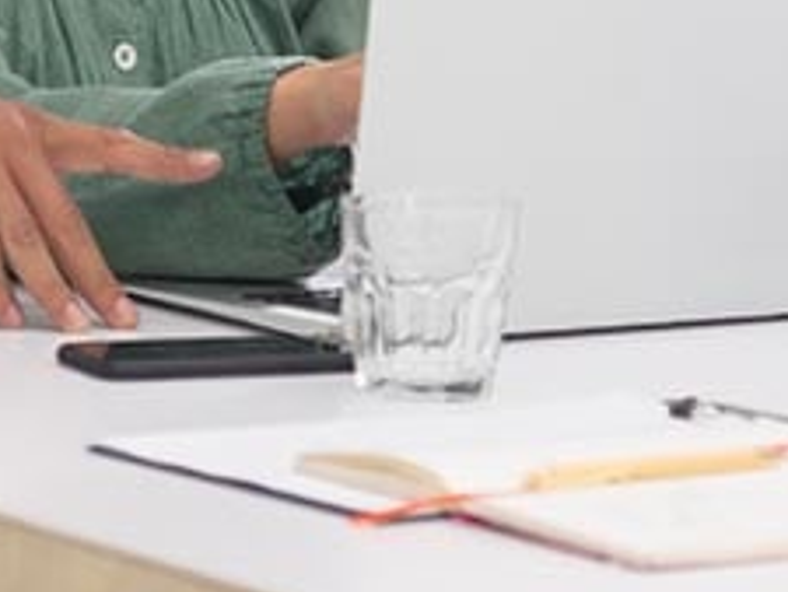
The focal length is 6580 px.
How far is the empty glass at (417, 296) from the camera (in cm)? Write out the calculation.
Edges: (425, 197), (425, 396)
Real size parallel to the image plane ≈ 9.6 cm
Apparent size = 396 − 197 = 199 px
Distance = focal length × real size ÷ apparent size = 6580 × 9.6 ÷ 199 = 317.4 cm
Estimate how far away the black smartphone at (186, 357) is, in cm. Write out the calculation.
Edges: (59, 365), (351, 353)
Real size parallel to the image plane ≈ 14.3 cm
Apparent size = √((351 − 59)² + (365 − 353)²) = 292 px
Distance = focal length × real size ÷ apparent size = 6580 × 14.3 ÷ 292 = 322.2 cm
